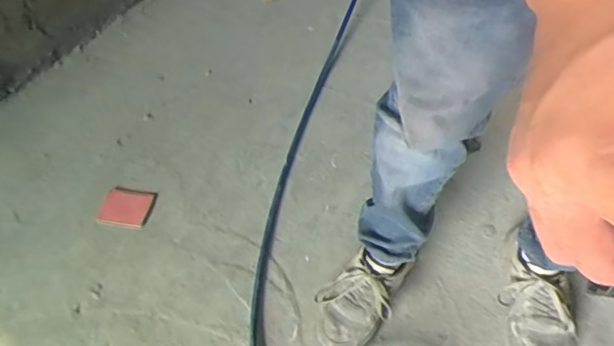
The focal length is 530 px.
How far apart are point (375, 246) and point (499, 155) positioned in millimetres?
374

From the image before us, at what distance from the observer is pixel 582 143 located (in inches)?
6.85

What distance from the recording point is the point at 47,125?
1119 millimetres

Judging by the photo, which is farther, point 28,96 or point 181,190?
point 28,96

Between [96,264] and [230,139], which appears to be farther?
[230,139]

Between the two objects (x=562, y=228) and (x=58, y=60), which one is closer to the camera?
(x=562, y=228)

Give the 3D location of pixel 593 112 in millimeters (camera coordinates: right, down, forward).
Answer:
(94, -20, 172)

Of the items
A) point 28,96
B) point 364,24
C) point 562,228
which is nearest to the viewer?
point 562,228

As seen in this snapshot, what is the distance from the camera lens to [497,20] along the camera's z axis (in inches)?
18.45

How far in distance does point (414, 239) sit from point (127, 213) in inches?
22.24

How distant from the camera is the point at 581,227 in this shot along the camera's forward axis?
0.202 m

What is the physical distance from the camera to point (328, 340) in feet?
2.785

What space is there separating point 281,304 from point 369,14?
0.778 m

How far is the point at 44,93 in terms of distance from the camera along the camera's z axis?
46.39 inches

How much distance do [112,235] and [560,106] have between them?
37.86 inches

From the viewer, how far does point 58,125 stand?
3.692ft

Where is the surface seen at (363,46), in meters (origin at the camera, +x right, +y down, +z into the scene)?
(0.137, -0.307, 1.277)

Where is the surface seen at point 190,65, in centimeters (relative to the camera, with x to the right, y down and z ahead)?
(-27.4, -25.3, 124.2)

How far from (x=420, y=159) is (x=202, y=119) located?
2.039 ft

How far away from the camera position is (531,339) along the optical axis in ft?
2.696

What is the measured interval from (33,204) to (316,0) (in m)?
0.840

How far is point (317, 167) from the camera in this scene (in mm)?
1091

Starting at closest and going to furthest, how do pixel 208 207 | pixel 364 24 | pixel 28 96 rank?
pixel 208 207 < pixel 28 96 < pixel 364 24
